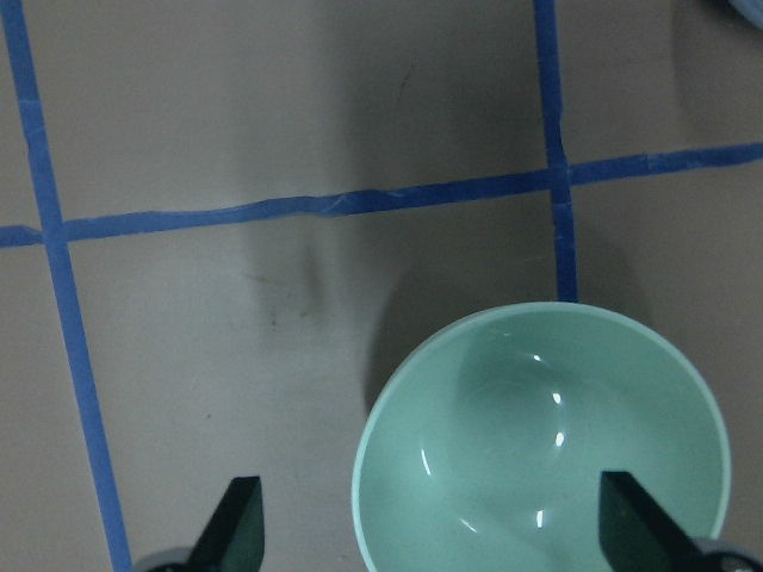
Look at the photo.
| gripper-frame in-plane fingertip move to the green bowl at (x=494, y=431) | Right: 4 centimeters; down: 3 centimeters. |
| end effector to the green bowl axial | 11 centimeters. |
